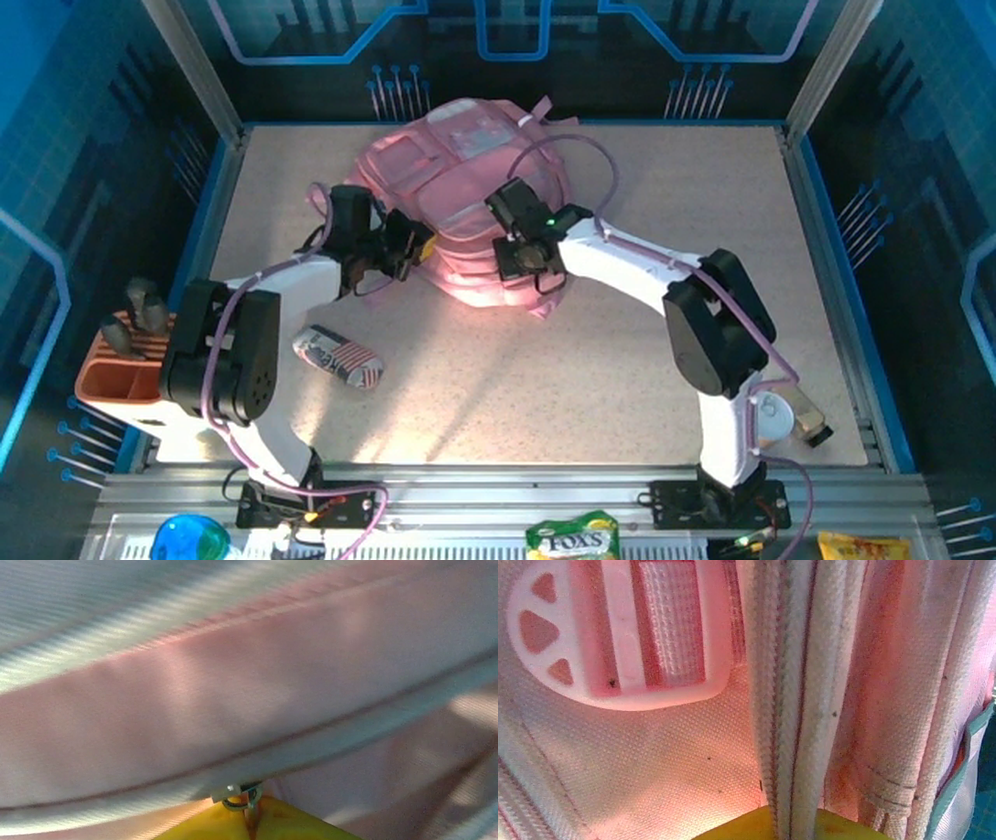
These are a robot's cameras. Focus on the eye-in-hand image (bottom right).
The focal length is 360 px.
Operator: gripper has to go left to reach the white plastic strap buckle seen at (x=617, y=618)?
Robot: Yes.
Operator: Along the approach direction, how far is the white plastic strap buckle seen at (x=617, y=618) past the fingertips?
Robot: 0.5 centimetres.
